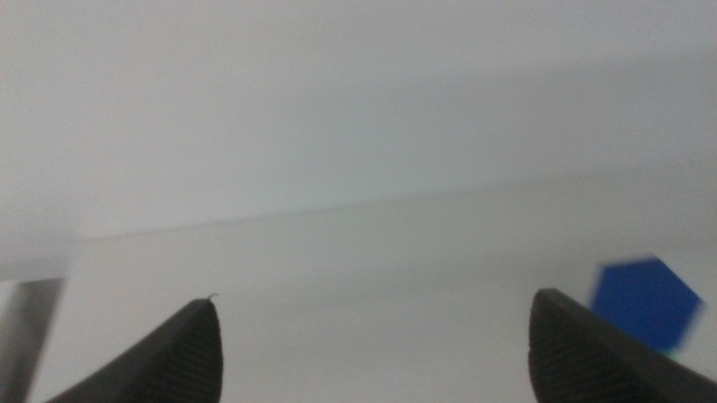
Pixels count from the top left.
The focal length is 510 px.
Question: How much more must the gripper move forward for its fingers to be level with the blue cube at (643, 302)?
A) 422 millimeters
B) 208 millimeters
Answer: B

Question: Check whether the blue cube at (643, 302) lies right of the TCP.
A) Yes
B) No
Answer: A

